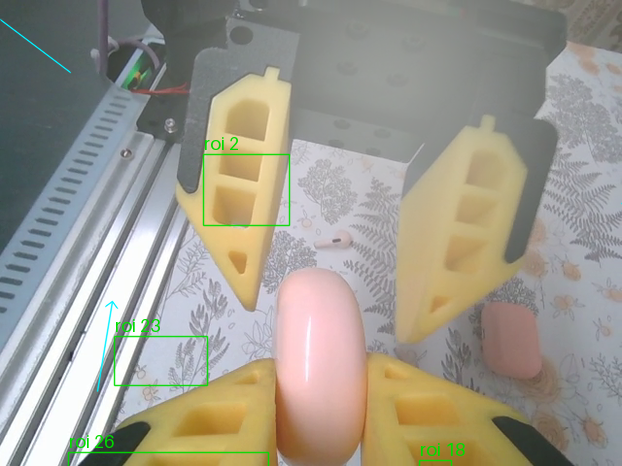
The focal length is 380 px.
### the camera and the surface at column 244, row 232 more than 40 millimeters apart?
Yep.

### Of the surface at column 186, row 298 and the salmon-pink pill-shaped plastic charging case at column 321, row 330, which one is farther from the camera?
The surface at column 186, row 298.

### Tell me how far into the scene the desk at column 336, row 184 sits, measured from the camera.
374 millimeters.

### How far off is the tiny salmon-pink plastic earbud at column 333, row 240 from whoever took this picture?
334 millimeters.

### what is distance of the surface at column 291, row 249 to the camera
334 millimeters.

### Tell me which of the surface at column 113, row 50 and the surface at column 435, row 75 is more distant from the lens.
The surface at column 113, row 50.

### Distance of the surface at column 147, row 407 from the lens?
260 millimeters.

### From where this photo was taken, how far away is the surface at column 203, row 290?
305 millimeters.

